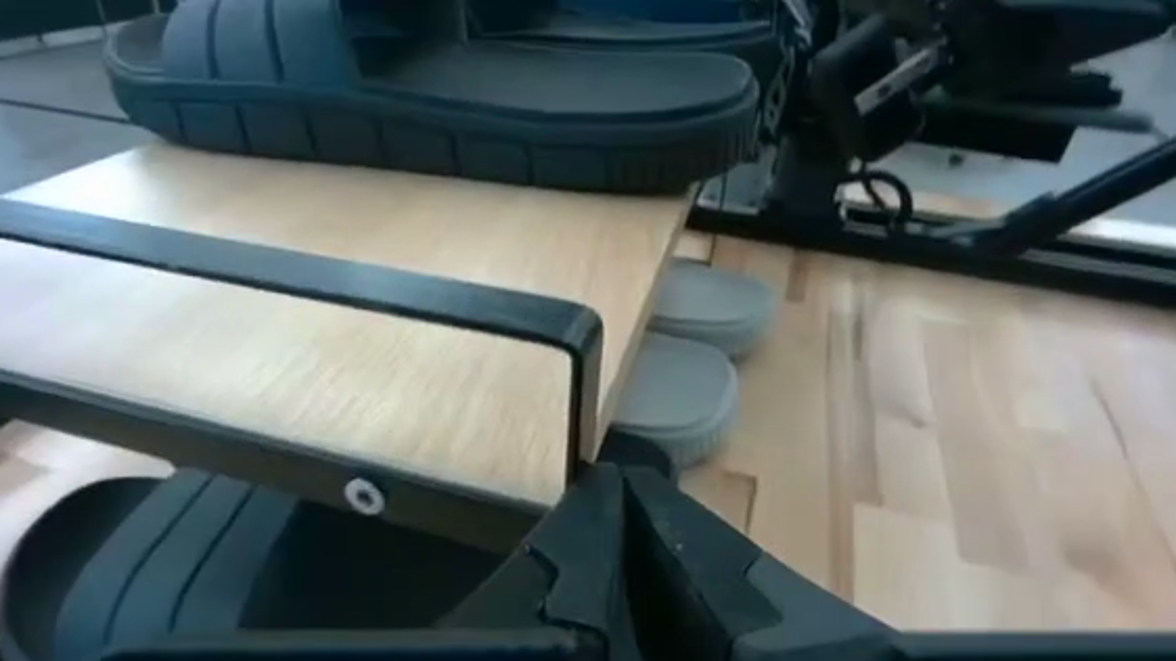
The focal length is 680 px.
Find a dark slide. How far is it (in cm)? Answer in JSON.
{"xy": [323, 76], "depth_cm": 23.0}
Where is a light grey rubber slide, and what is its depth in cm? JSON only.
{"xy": [681, 392], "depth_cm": 35.6}
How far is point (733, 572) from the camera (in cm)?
6.9
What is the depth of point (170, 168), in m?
0.243
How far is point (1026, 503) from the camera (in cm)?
36.3
